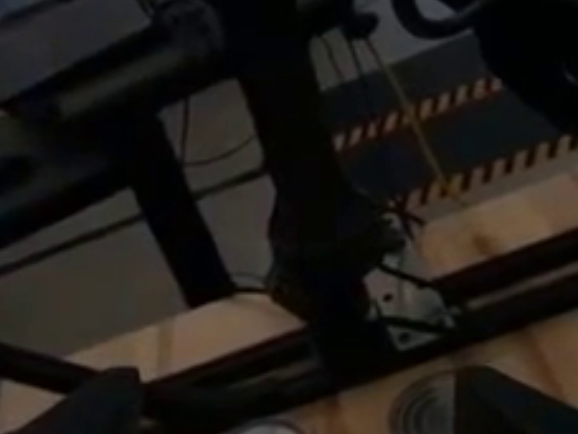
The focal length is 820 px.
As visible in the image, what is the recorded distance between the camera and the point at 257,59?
518 millimetres

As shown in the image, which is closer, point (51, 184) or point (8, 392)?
point (8, 392)

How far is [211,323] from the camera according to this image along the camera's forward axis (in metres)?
0.809

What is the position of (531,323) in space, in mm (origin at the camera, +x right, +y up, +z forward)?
(194, -87, 679)

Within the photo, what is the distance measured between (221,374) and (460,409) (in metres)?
0.633

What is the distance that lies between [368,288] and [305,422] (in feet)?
0.428

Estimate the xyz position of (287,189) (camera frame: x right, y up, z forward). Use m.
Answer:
(-0.002, 0.019, 0.574)

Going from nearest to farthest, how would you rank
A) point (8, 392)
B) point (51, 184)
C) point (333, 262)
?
point (333, 262), point (8, 392), point (51, 184)

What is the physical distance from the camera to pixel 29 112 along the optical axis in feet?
3.716

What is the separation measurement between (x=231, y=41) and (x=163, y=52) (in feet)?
2.078

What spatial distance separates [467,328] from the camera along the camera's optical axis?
676mm

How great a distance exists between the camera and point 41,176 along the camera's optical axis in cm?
111.6

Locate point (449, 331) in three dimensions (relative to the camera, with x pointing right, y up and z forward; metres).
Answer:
(0.128, -0.093, 0.673)

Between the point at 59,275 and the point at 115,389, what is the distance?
257.0 cm

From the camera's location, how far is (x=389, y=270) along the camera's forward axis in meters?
0.727

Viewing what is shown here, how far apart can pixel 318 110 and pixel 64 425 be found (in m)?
0.485

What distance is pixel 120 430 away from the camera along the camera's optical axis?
3.36 inches

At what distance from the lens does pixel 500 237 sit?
768 millimetres

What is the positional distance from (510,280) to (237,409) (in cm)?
25.7

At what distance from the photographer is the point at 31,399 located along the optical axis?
2.609 feet

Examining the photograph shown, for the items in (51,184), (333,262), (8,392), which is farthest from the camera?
(51,184)
